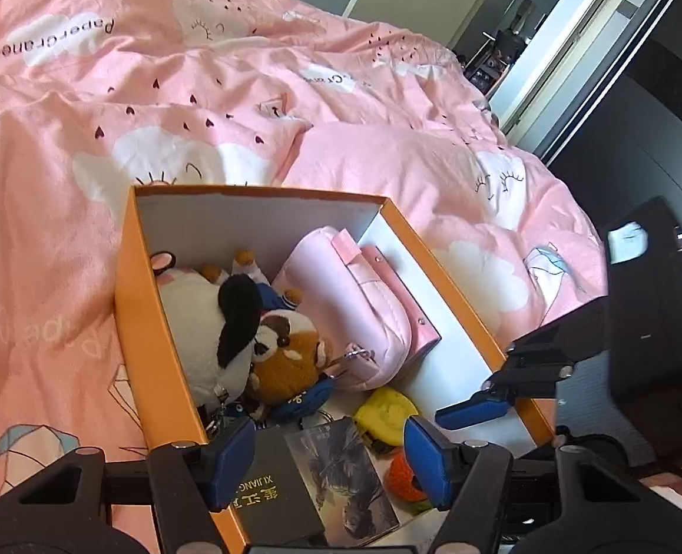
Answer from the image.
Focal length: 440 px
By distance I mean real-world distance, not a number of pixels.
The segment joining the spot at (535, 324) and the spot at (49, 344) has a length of 43 cm.
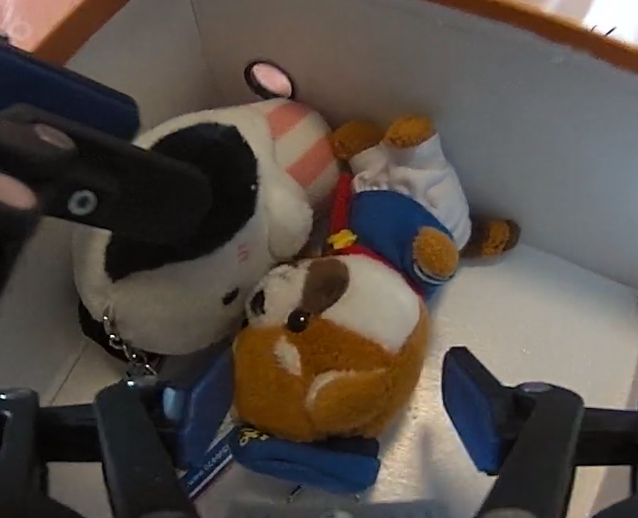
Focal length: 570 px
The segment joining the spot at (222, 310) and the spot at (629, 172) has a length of 14 cm.
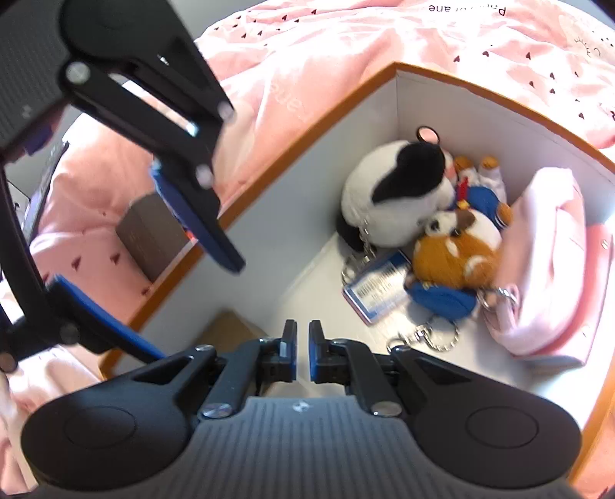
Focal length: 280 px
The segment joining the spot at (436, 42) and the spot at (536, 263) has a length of 33 cm.
